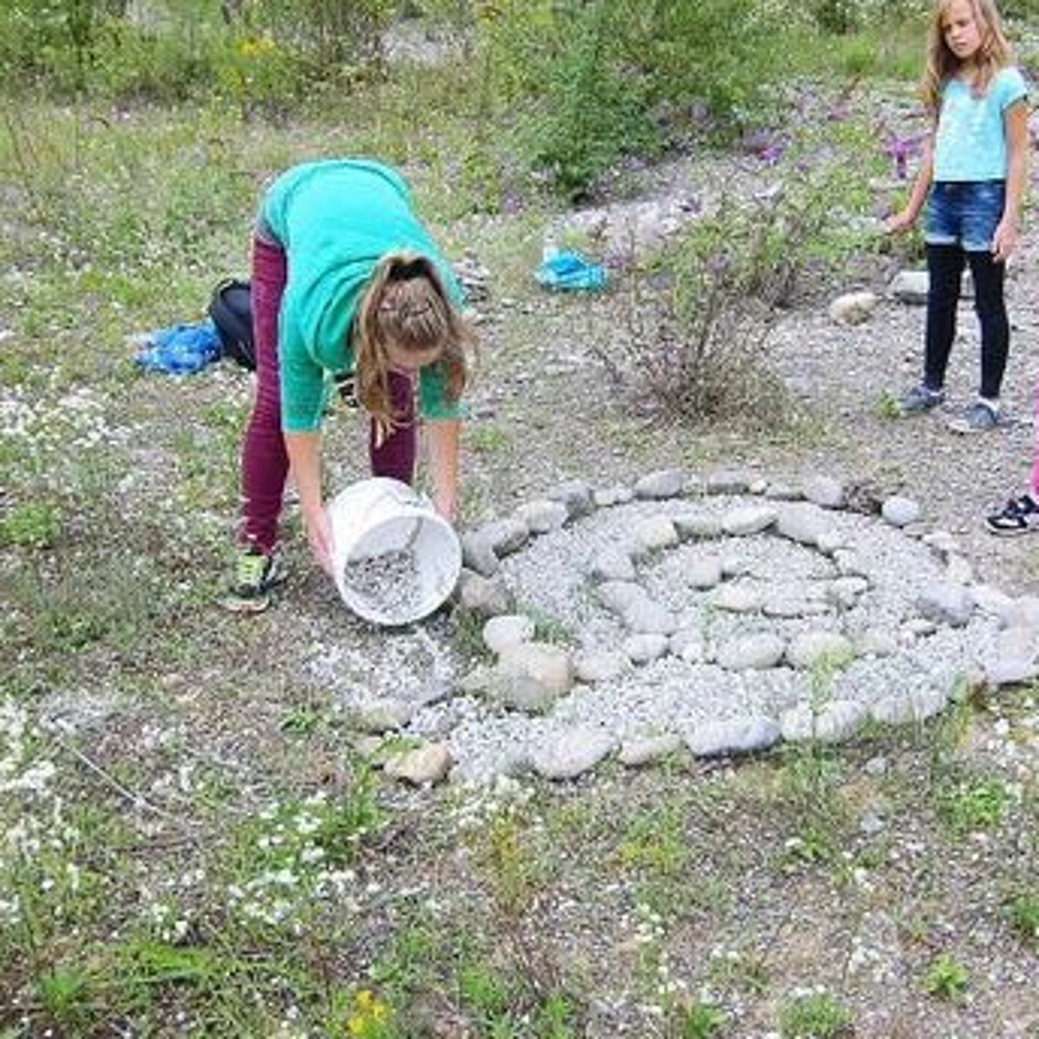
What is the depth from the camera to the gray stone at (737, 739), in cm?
353.5
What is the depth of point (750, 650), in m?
3.848
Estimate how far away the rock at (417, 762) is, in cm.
348.0
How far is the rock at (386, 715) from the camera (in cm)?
365.2
